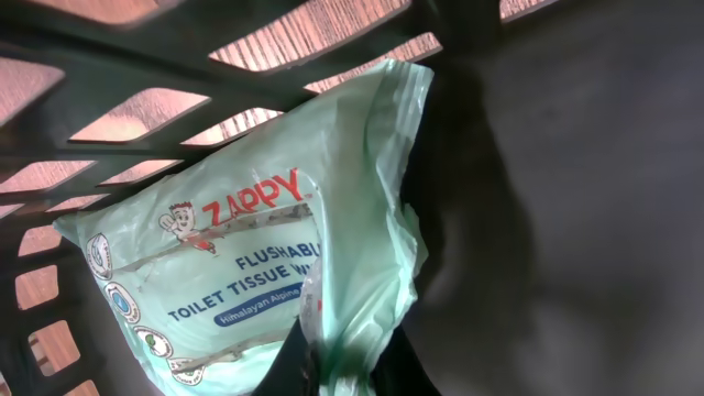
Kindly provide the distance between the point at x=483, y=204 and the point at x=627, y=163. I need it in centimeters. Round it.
Measured in 3D, the distance from the point at x=483, y=204 to the point at x=627, y=163 is 4 cm.
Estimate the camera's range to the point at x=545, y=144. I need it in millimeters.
The point at x=545, y=144 is at a depth of 107 mm.
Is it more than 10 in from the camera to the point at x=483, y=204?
no
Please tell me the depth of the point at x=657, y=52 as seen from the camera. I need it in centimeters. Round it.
The point at x=657, y=52 has a depth from the camera of 9 cm.
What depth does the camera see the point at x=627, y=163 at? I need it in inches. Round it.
The camera sees the point at x=627, y=163 at a depth of 4 in.
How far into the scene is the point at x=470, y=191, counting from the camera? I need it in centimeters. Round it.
Looking through the camera, the point at x=470, y=191 is about 12 cm away.
